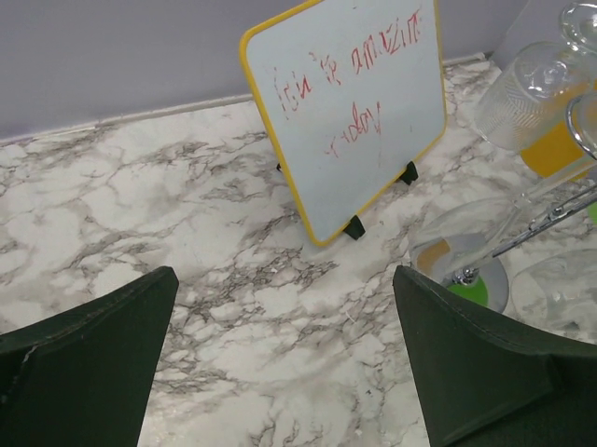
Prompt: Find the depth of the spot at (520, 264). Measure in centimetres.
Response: 57.6 cm

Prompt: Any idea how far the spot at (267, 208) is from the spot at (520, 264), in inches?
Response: 16.1 in

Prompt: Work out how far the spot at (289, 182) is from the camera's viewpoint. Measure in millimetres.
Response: 433 mm

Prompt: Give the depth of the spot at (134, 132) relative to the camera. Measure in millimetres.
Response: 564 mm

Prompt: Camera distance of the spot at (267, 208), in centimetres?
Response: 54.3 cm

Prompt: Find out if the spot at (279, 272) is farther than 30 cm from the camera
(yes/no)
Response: yes

